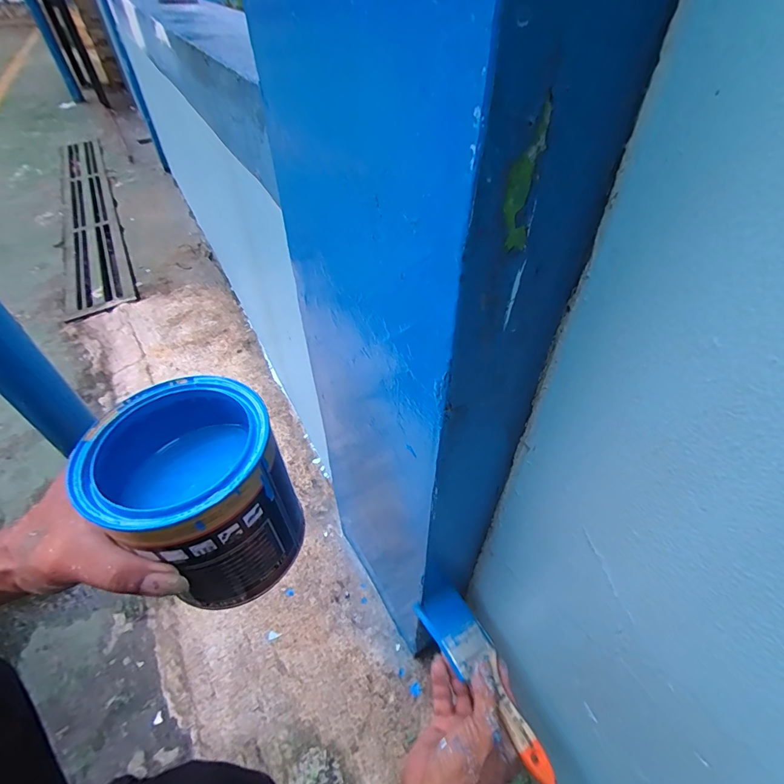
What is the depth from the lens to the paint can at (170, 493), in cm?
28.6
